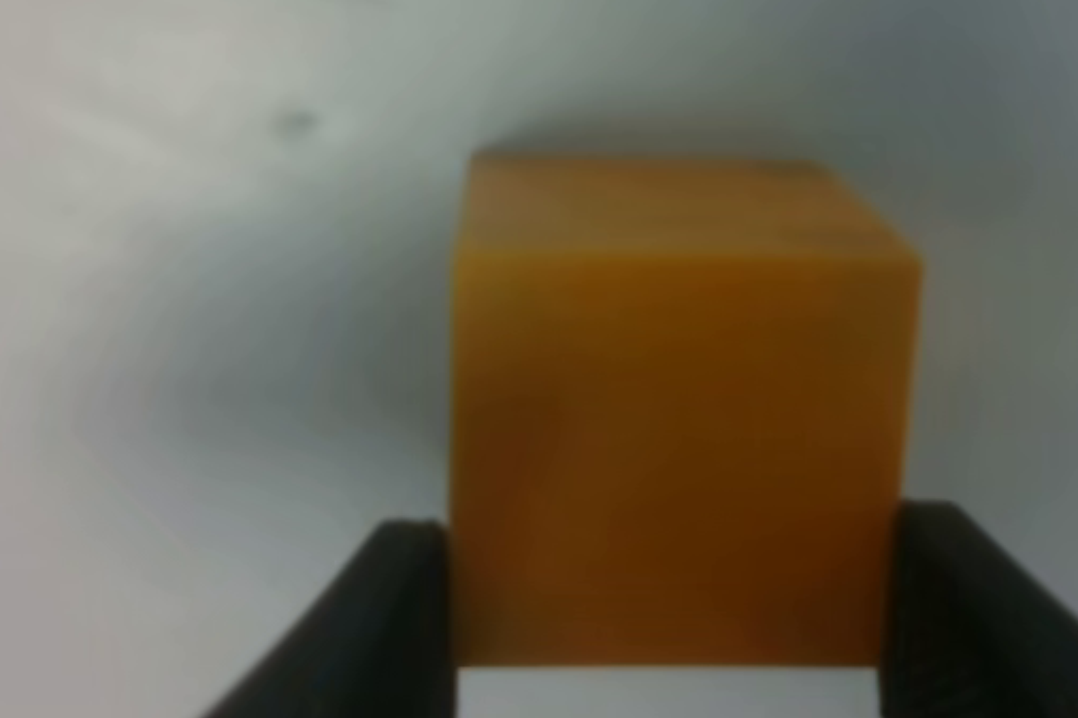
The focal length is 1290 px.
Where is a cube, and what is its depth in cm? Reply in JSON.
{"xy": [680, 431], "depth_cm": 11.2}
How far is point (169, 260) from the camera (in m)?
0.143
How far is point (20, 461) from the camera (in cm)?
14.7
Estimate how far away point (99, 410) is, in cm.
14.7
